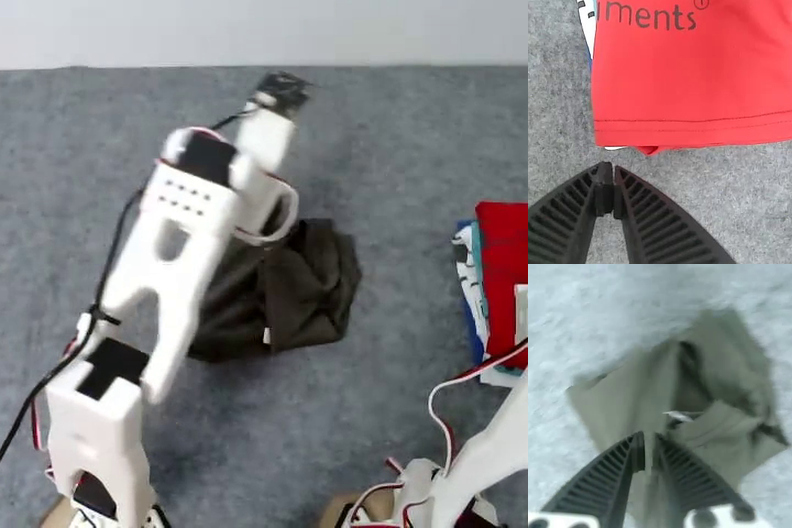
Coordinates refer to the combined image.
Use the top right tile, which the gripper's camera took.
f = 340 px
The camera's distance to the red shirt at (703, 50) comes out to 0.22 meters.
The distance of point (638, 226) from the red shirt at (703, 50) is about 0.15 meters.
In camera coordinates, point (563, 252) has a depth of 0.09 meters.
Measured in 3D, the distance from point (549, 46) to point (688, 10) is 0.11 meters.
